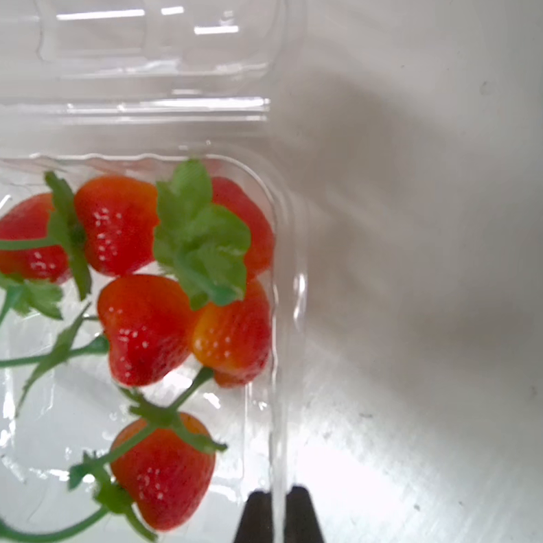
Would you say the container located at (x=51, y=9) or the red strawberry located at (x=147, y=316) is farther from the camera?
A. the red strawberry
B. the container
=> B
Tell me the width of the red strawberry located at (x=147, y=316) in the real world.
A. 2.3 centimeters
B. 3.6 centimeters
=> A
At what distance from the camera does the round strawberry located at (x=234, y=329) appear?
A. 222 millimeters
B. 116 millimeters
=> B
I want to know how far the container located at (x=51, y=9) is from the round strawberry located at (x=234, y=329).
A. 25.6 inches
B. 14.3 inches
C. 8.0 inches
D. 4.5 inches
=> D
